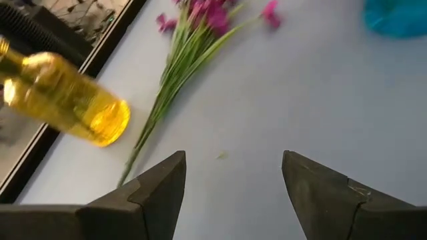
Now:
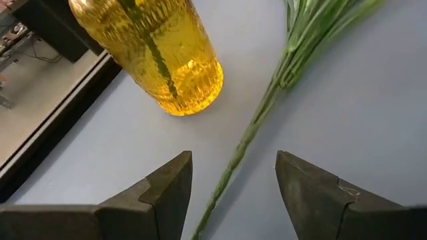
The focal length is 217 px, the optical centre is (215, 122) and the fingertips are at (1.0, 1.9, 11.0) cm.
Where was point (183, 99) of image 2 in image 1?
[101, 135]
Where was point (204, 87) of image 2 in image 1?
[114, 124]
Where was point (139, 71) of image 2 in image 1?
[67, 126]
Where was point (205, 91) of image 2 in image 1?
[115, 126]
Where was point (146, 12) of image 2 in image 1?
[55, 90]
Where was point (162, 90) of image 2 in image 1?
[84, 133]
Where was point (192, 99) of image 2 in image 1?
[108, 134]
